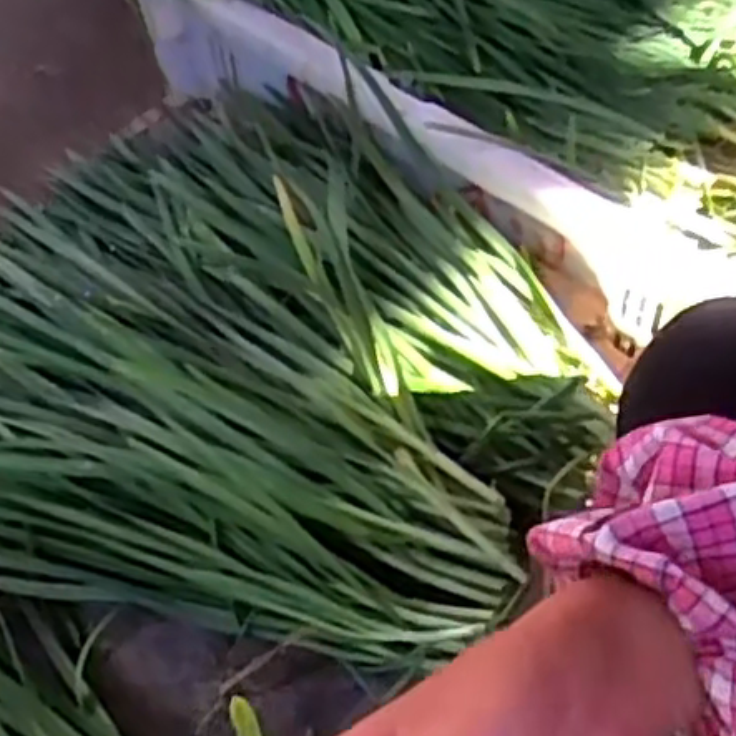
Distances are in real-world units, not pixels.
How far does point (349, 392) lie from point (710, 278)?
0.236 metres

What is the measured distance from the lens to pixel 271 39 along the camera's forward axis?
2.235ft

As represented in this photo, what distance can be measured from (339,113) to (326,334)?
7.19 inches

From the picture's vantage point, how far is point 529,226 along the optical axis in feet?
2.129

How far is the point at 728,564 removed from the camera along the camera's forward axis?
0.936ft

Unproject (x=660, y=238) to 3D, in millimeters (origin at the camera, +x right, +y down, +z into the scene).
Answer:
(180, -80, 634)

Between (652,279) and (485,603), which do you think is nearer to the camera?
(485,603)

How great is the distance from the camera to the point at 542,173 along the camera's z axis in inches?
23.88

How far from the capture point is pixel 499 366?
0.529 meters

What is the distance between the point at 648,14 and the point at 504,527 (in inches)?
16.94

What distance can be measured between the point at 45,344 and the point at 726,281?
39.3 cm

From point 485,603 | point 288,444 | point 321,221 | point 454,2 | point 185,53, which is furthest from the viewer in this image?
point 185,53

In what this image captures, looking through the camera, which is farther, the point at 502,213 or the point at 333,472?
the point at 502,213

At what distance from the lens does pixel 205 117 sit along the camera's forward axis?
2.473 feet

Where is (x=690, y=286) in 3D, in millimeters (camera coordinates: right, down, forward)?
(192, -48, 614)

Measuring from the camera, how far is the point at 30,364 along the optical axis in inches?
23.70

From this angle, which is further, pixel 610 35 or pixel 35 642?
pixel 610 35

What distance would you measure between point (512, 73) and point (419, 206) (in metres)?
0.123

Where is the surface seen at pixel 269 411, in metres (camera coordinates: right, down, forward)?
(-0.050, 0.022, 0.551)

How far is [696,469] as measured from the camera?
29.5 cm

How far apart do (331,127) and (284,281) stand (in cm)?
15.6

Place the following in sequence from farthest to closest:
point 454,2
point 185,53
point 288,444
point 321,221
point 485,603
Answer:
1. point 185,53
2. point 454,2
3. point 321,221
4. point 288,444
5. point 485,603

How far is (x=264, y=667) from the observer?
0.507 meters
